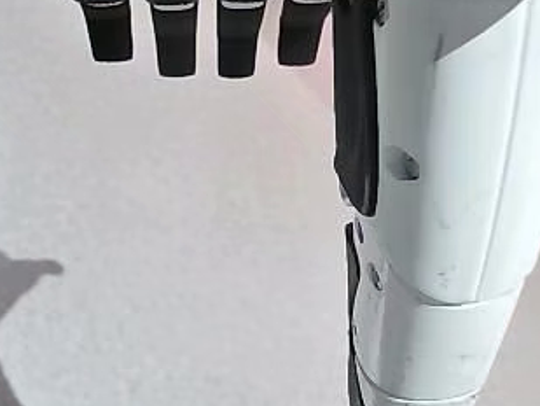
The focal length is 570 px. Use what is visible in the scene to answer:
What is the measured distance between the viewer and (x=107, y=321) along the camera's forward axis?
22.61 inches

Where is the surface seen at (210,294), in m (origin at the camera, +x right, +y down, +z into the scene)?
(-0.068, 0.100, 0.649)

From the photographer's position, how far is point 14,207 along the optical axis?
568 millimetres

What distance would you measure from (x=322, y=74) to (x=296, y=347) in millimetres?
451

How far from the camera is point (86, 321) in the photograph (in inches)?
22.18

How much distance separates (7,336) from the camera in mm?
522

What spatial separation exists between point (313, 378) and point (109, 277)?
25.4cm

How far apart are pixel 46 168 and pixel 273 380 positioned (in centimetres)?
33.4

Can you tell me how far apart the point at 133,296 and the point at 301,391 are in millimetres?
210

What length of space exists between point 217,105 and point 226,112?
0.016 metres

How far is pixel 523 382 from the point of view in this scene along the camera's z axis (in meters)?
0.836

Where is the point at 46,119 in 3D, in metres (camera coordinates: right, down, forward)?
(-0.258, -0.094, 0.625)

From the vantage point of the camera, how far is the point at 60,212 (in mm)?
591

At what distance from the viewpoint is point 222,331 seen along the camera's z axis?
63.9 cm

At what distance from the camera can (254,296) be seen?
2.230 feet

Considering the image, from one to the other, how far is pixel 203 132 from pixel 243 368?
29.3 cm

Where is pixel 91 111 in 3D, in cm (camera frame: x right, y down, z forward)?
(-21.7, -10.9, 66.2)

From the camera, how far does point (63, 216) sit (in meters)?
0.592
